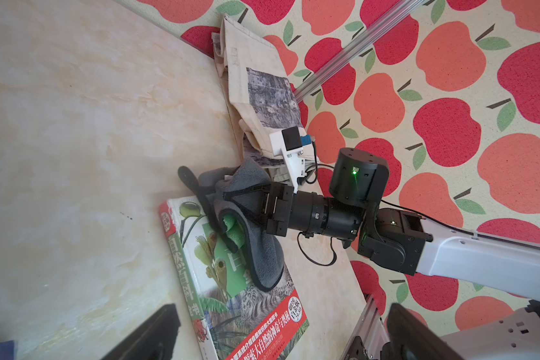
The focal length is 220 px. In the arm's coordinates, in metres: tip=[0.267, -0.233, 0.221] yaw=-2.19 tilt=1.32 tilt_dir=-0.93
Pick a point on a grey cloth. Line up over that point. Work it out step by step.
Grey cloth: pixel (261, 255)
Where the gripper would land: (108, 351)
Gap right in the image ≈ 0.126 m
Gap up in the image ≈ 0.112 m
Image right, in the arm's axes = (cos(yaw), sin(yaw)) = (cos(-2.19), sin(-2.19)) = (-0.580, -0.814)
Image up, in the arm's axes = (-sin(yaw), cos(yaw)) = (0.814, -0.580)
Move = gap right × image right + gap up × image up = 0.126 × (-0.580, -0.814) + 0.112 × (0.814, -0.580) = (0.018, -0.168) m
Goal = tip + move = (0.267, -0.233) + (0.018, -0.168) = (0.285, -0.401) m
Length of the move = √(0.018² + (-0.168)²) = 0.169 m
Lined up before the move (within 0.02 m)? 0.169 ≥ 0.02, so no
